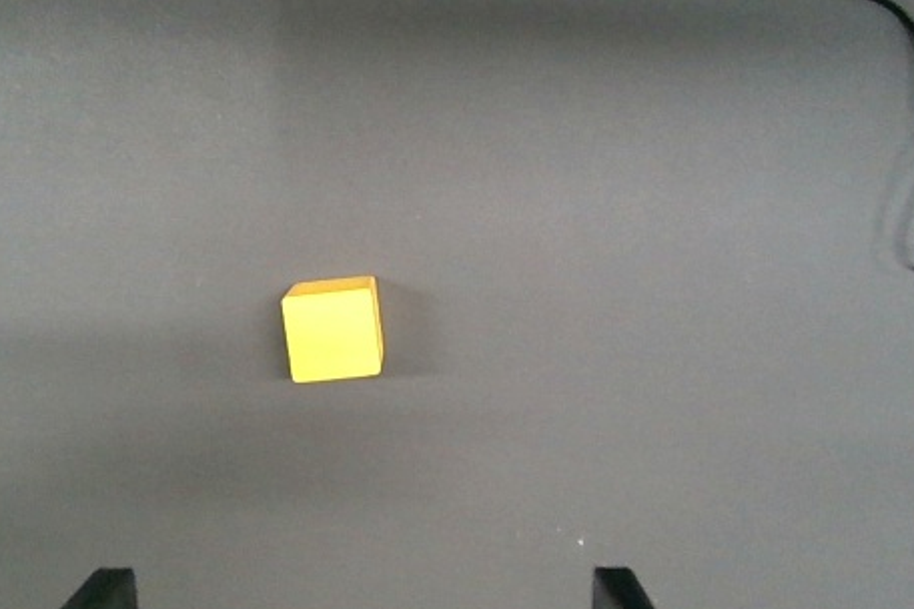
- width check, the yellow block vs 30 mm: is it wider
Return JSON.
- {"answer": true}
